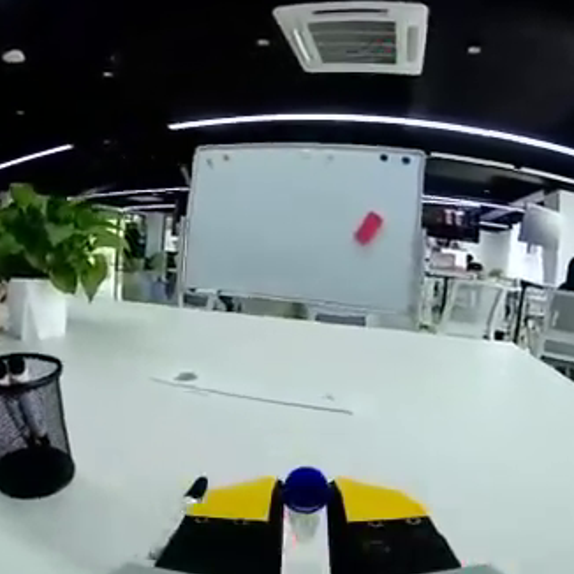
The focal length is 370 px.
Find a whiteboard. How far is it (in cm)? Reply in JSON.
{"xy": [277, 210], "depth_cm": 133.1}
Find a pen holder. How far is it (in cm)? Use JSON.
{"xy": [14, 386], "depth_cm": 20.4}
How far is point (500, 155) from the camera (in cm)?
424.8
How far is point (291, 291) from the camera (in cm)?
135.7
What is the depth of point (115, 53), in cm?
229.3
